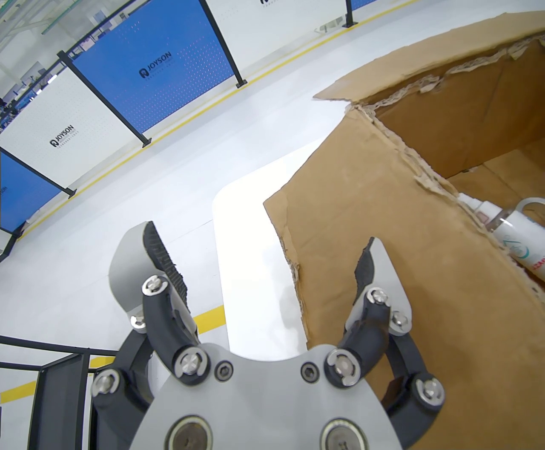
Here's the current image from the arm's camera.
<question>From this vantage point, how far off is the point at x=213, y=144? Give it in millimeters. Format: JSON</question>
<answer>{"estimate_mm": 1921}</answer>
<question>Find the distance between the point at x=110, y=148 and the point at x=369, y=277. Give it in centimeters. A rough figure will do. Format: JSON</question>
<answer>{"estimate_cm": 342}</answer>
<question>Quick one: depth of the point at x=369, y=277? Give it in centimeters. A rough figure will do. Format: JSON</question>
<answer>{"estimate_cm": 10}</answer>
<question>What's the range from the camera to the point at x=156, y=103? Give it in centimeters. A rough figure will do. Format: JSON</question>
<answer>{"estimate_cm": 236}</answer>
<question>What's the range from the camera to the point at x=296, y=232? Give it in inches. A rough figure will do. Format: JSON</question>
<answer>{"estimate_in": 7}</answer>
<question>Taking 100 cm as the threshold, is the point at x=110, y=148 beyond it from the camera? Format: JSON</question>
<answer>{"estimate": true}</answer>
